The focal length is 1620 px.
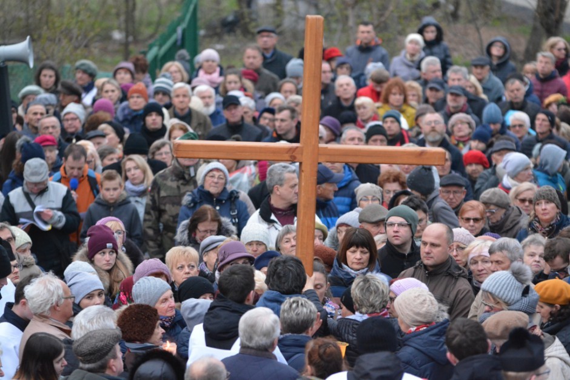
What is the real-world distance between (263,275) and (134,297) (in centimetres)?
103

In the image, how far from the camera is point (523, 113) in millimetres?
22113

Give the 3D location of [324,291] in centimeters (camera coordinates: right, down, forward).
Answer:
(29, 73, 1173)

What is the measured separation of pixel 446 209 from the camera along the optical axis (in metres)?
15.7

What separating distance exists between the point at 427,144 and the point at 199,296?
343 inches

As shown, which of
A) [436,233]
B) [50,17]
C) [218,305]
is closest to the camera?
[218,305]

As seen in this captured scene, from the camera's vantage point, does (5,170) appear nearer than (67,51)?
Yes

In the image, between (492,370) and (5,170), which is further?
(5,170)

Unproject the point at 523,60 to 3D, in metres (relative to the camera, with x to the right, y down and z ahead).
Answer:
(5.05, -2.74, 34.26)

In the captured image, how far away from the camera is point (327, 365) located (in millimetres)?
8914

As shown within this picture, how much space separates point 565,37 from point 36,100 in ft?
65.2

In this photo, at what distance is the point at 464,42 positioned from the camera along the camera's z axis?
3474 centimetres

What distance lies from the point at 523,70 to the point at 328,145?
67.2 ft

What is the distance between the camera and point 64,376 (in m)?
9.46

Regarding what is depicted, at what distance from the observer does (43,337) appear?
924 centimetres

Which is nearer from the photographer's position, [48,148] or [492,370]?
[492,370]

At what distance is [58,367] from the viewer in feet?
30.5

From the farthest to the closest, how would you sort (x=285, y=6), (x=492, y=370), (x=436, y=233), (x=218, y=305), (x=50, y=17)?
(x=285, y=6) > (x=50, y=17) > (x=436, y=233) > (x=218, y=305) > (x=492, y=370)

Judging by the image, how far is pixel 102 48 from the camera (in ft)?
129

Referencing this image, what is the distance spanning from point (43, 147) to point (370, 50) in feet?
33.1

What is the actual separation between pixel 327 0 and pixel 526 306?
1025 inches

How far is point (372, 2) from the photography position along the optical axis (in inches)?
1363

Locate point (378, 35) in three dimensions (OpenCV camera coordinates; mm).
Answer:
(2026, -3365, 35172)
